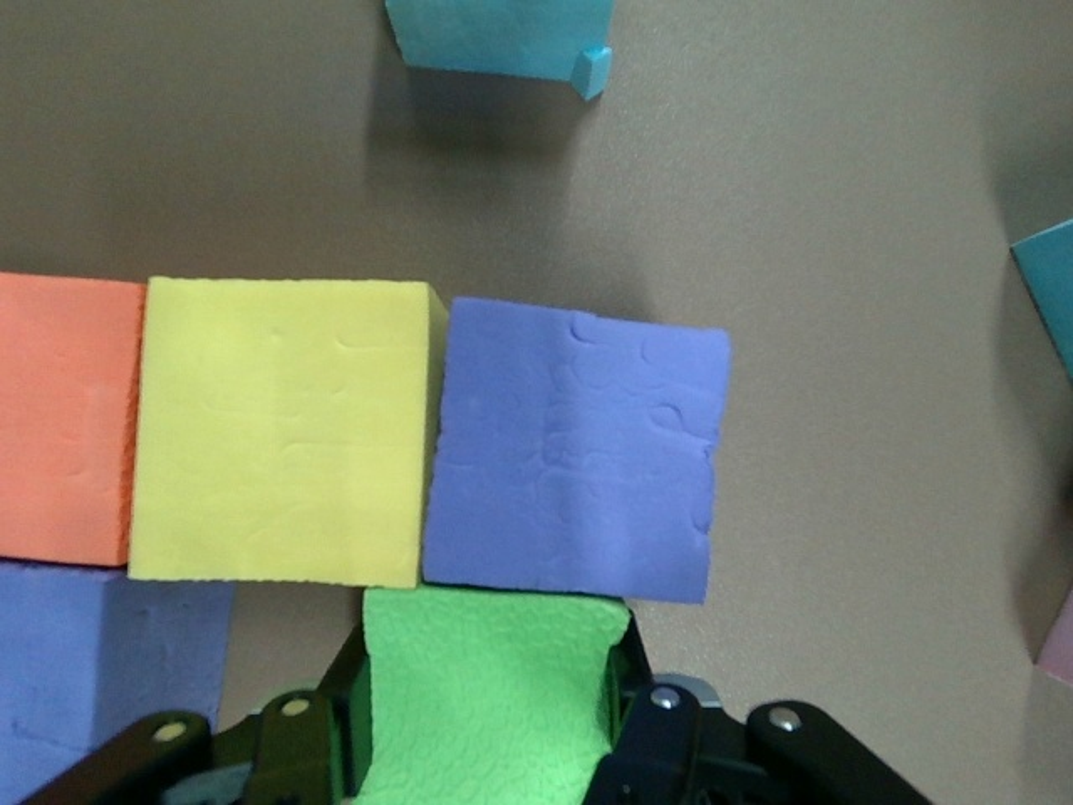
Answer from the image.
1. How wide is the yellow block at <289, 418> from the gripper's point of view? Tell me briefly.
The breadth of the yellow block at <289, 418> is about 6.0 cm.
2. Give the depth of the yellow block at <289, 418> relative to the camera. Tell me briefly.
The camera is separated from the yellow block at <289, 418> by 13.1 cm.
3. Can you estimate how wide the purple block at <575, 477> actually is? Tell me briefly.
To grasp the purple block at <575, 477>, the gripper must open about 5.6 cm.
